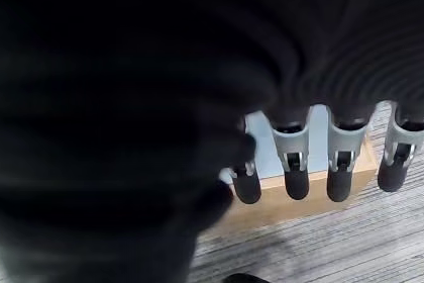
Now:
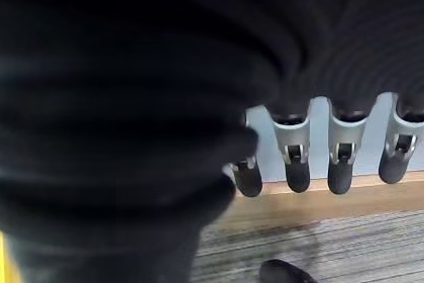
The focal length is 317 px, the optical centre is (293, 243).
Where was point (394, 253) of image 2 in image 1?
[302, 259]
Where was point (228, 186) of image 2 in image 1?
on the gripper
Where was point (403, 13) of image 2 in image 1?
on the gripper
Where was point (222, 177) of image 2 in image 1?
on the gripper
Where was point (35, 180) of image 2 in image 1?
on the gripper
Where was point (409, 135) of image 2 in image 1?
on the gripper
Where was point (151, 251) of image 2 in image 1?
on the gripper
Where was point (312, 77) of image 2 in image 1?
on the gripper
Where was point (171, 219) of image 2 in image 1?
on the gripper
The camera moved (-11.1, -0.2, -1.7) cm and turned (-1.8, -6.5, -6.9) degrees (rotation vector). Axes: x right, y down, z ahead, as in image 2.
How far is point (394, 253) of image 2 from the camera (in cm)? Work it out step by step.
In image 1: (302, 259)
Lens distortion: small
Corrected for the turn = (302, 259) rotated by (1.8, 6.5, 6.9) degrees = (337, 252)
Parallax in x = 337 − 394 = -57 px
Pixels from centre = 337 − 293 = 44 px
Depth = (focal length × move right − pixels from centre × move ahead) / parallax = (317 × (-11.1) − 44 × (-1.7)) / (-57) = (-3518.7 − (-74.8)) / (-57) = -3443.9 / (-57) = 60.4 cm
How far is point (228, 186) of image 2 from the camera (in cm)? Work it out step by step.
In image 1: it moves with the camera, so can't triangulate
Estimated depth ≈ 7.2 cm
